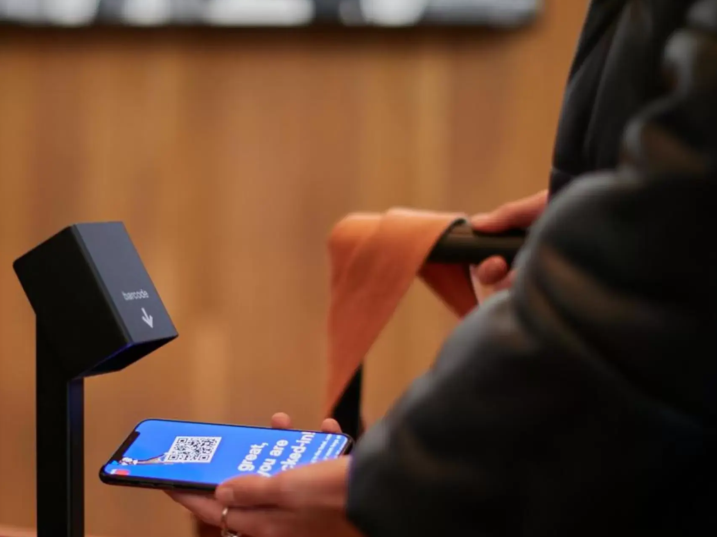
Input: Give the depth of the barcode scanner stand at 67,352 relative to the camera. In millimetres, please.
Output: 1037 millimetres
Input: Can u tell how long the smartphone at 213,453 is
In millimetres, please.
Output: 143 millimetres
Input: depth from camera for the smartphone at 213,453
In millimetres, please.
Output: 1078 millimetres
